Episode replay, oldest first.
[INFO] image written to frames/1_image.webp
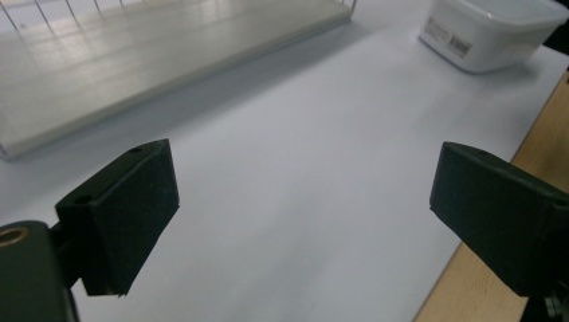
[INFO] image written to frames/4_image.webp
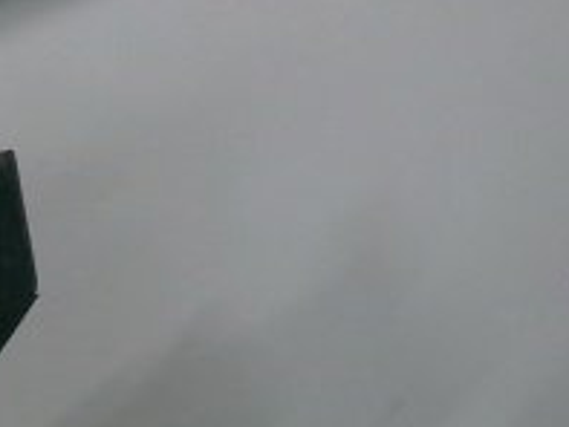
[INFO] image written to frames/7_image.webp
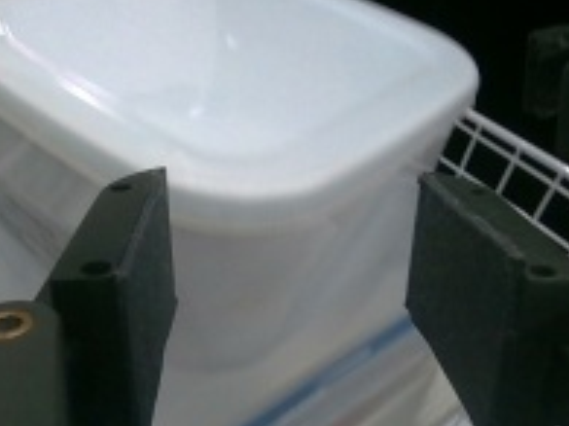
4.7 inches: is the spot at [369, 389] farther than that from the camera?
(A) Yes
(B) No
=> (A) Yes
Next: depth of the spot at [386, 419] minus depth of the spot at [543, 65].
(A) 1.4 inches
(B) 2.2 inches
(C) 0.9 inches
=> (B) 2.2 inches
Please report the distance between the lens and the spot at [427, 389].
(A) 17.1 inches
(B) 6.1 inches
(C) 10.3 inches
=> (C) 10.3 inches
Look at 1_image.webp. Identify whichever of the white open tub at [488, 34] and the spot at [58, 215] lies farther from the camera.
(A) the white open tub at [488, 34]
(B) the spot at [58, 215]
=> (A) the white open tub at [488, 34]
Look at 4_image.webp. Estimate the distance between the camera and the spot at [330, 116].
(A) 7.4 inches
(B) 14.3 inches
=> (A) 7.4 inches
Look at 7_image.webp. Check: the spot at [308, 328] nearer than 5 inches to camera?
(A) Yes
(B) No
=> (B) No
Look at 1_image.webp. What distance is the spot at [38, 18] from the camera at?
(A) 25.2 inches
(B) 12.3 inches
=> (B) 12.3 inches
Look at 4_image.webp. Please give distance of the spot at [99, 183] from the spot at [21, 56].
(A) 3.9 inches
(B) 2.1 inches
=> (B) 2.1 inches
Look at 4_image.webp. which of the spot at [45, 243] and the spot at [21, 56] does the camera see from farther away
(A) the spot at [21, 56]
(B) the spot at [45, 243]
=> (A) the spot at [21, 56]
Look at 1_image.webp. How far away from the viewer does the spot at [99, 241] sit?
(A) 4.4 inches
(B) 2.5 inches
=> (B) 2.5 inches
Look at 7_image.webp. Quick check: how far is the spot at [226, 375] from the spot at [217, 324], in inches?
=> 0.6 inches.
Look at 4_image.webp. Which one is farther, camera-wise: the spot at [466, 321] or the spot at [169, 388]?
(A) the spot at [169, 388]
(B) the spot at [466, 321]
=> (B) the spot at [466, 321]
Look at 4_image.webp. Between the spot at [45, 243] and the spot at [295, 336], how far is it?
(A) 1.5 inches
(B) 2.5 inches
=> (B) 2.5 inches
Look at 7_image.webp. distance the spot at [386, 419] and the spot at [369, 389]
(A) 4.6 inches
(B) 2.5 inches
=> (B) 2.5 inches
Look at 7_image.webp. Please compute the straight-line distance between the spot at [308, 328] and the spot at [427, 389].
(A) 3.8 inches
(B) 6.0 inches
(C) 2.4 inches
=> (A) 3.8 inches
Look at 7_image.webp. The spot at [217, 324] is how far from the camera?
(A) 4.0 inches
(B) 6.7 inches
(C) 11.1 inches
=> (B) 6.7 inches
